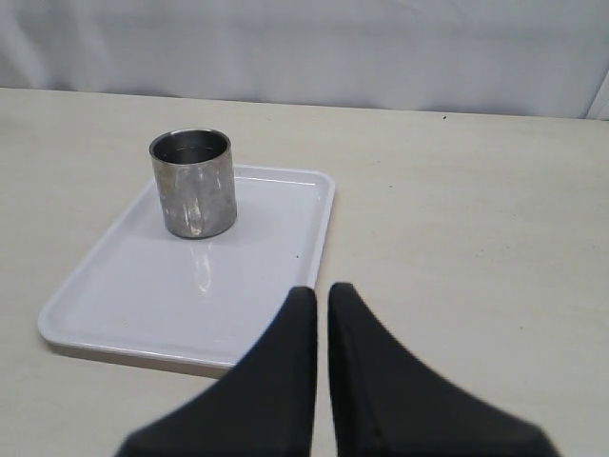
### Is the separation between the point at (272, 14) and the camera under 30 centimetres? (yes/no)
no

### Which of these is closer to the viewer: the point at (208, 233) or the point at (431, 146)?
Closer: the point at (208, 233)

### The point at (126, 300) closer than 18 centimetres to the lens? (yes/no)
no

